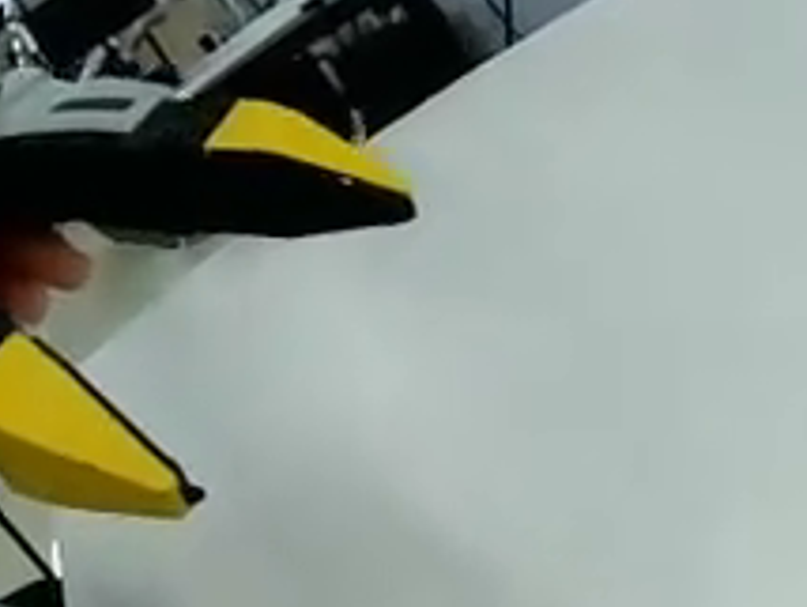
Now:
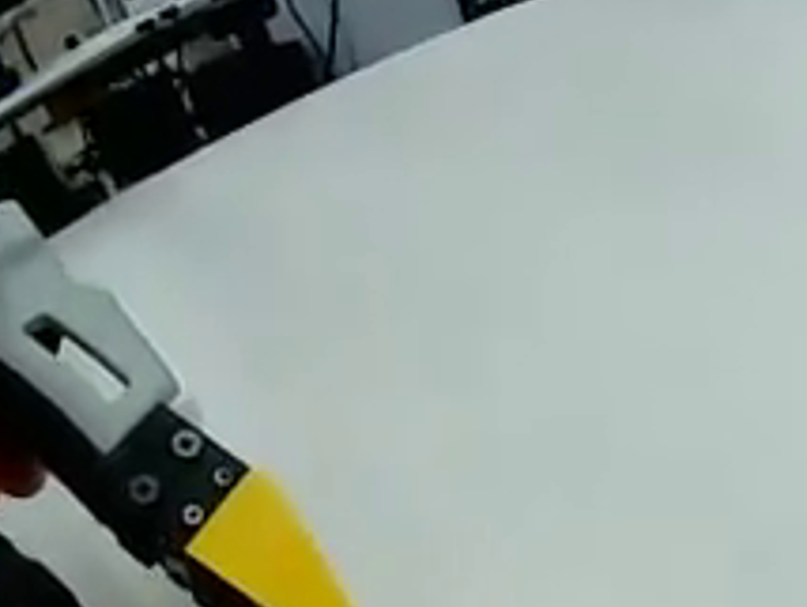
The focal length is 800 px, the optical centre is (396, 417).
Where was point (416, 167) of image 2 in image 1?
[636, 114]
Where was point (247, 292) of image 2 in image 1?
[487, 257]
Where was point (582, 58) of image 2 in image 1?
out of view
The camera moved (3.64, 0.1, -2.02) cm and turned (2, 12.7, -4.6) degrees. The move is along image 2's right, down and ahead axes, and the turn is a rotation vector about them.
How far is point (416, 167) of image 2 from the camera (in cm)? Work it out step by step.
Same point in image 1: (636, 114)
Lens distortion: too large to triangulate
Depth by eye ≈ 41.0 cm
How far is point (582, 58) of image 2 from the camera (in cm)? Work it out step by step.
Same point in image 1: out of view, so can't triangulate
Depth by eye ≈ 49.6 cm
